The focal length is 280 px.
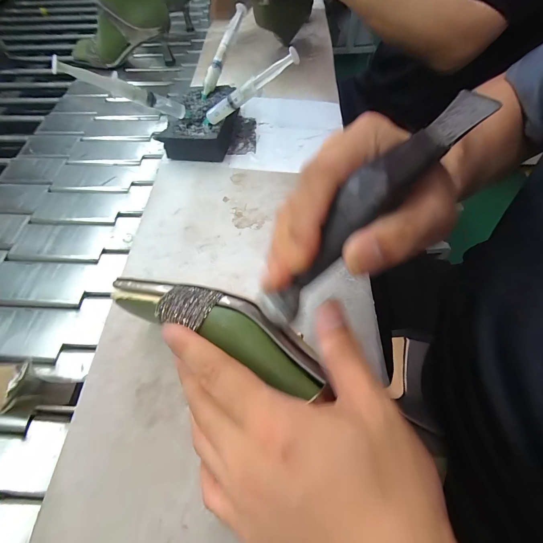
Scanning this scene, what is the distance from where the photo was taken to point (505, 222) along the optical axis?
295 mm

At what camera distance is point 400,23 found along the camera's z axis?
1.427 ft

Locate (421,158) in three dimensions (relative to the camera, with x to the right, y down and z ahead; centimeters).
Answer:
(7.4, -5.6, 14.1)

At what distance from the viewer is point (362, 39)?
1906 millimetres

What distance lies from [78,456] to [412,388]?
240 mm

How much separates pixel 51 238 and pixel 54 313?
11.9 cm

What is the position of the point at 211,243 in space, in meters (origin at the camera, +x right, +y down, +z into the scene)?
(-0.065, -0.031, 0.308)

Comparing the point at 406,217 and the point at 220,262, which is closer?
the point at 406,217

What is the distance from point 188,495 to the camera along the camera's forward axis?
19.7 centimetres

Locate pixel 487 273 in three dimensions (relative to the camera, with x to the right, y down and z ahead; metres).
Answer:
(0.225, 0.002, 0.296)

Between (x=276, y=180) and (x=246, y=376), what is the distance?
0.885ft

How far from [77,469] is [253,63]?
631 millimetres

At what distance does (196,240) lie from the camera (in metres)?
0.310

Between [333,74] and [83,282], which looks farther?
[333,74]

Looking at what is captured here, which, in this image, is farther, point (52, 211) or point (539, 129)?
point (52, 211)

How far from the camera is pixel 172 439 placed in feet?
0.704

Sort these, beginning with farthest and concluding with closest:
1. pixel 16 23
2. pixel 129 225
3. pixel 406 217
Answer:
pixel 16 23 → pixel 129 225 → pixel 406 217

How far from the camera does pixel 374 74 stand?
68.0cm

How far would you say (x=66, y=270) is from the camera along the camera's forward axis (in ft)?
1.190

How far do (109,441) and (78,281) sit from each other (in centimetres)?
21.6

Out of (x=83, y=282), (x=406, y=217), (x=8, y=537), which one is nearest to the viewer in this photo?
(x=406, y=217)

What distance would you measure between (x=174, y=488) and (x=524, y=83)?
44.6 centimetres

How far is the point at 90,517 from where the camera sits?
0.190 metres
